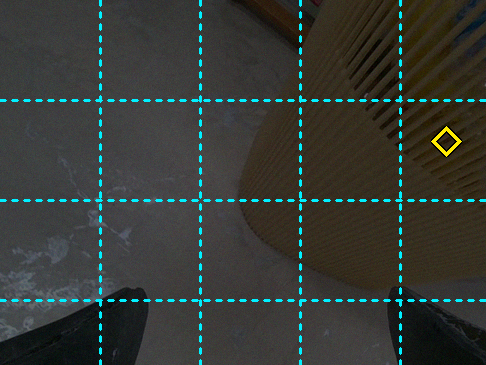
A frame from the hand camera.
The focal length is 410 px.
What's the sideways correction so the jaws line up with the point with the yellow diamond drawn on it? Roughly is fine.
The left-right offset of the point with the yellow diamond drawn on it with respect to the end effector is 8 cm right.

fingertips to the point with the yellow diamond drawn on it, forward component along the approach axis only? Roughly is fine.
Along the tool axis, the point with the yellow diamond drawn on it sits beyond the tool tip by 7 cm.

